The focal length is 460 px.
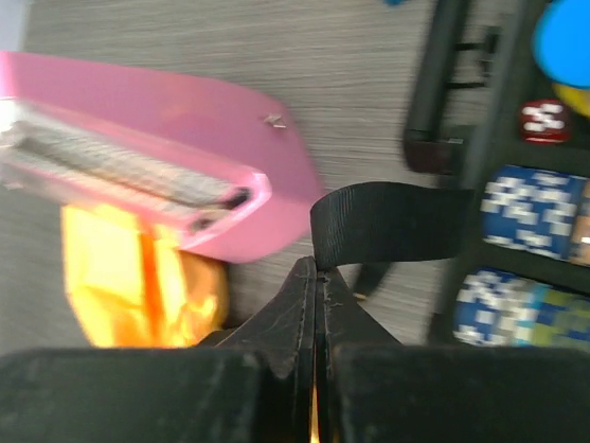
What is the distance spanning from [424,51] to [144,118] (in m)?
0.173

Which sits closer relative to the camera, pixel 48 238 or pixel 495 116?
pixel 495 116

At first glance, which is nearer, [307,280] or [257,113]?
[307,280]

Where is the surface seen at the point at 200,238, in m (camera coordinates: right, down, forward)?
(-0.060, 0.011, 0.301)

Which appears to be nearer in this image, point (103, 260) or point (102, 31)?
point (103, 260)

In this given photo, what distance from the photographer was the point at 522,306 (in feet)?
0.650

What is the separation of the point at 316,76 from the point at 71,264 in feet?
0.759

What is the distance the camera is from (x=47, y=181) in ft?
0.727

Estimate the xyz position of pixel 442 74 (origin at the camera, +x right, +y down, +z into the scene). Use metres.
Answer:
(0.090, -0.089, 0.272)

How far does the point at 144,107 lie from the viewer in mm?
236

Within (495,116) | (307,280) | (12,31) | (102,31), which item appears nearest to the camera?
(307,280)

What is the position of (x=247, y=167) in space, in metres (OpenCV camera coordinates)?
(-0.028, -0.032, 0.272)

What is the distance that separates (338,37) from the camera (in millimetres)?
338

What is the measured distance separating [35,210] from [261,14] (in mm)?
329

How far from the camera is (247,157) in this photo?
276 millimetres

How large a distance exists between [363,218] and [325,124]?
203 millimetres

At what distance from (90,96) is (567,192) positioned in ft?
0.713

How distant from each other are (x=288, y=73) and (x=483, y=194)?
196 mm

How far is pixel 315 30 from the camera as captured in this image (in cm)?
34.9

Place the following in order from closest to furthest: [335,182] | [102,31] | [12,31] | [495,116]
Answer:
[495,116] < [335,182] < [102,31] < [12,31]

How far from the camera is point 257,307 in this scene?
0.352 metres

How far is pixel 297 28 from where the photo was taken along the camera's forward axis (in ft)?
1.172

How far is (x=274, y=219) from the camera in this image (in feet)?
0.993
